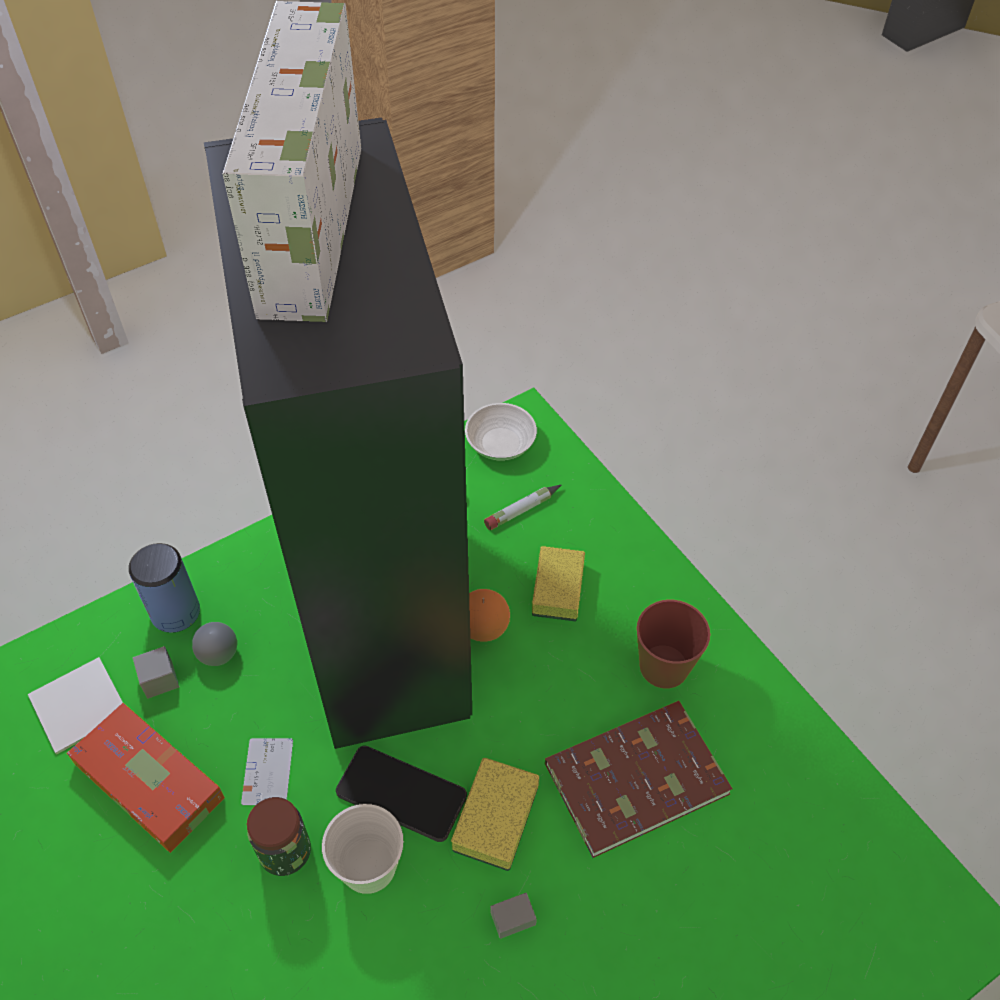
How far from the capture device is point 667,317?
9.020 feet

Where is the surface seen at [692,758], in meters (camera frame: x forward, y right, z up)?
(1.372, 0.236, -0.316)

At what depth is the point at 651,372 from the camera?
2.640 metres

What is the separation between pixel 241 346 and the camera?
0.917 metres

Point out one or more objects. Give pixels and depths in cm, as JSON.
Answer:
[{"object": "sponge", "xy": [495, 814], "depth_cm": 131.1}, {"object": "jar", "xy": [278, 836], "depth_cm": 122.9}]

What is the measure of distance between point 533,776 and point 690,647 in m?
0.272

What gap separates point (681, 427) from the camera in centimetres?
253.9

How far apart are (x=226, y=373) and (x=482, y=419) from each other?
1131mm

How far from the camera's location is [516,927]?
49.11 inches

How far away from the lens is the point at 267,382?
0.894 m

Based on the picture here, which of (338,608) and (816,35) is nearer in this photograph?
(338,608)

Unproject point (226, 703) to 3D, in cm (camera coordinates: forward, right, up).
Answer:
(143.1, -34.9, -26.0)

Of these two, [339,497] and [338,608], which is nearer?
[339,497]

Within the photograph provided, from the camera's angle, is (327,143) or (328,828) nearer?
(327,143)

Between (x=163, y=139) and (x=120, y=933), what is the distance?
247.6cm

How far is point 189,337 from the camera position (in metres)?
2.697

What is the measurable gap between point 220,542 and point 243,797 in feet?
1.256

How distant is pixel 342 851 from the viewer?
129.9 centimetres
